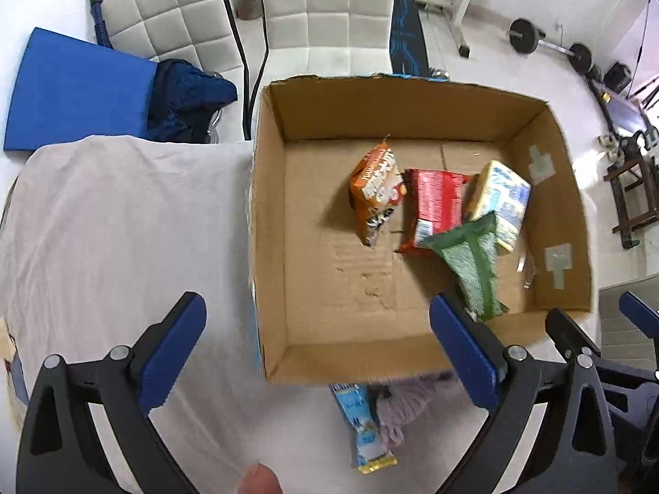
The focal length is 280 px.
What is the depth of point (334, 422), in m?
0.26
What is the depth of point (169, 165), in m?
0.34
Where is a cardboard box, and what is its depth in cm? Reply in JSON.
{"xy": [340, 308], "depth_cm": 30.5}
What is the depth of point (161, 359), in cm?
6.9
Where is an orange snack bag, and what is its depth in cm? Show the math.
Location: (378, 191)
Endpoints: (349, 178), (395, 206)
Span in pixels = √((395 - 349)² + (206 - 178)²) = 54 px
Real span ≈ 5.8 cm
Distance = focal length · real span / span in pixels = 280 · 5.8 / 54 = 30.1 cm
